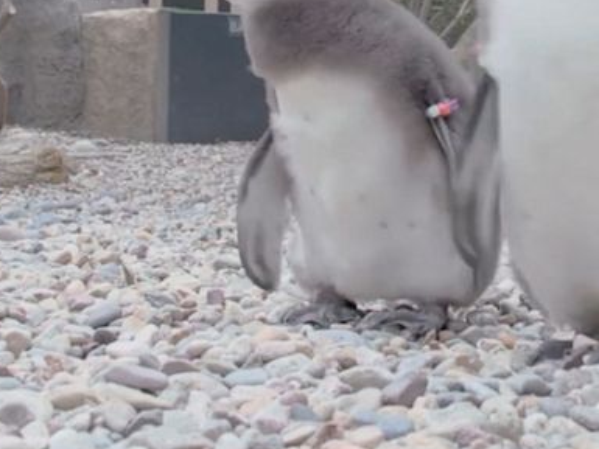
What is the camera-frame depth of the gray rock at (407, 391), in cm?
190.7
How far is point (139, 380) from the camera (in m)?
1.99
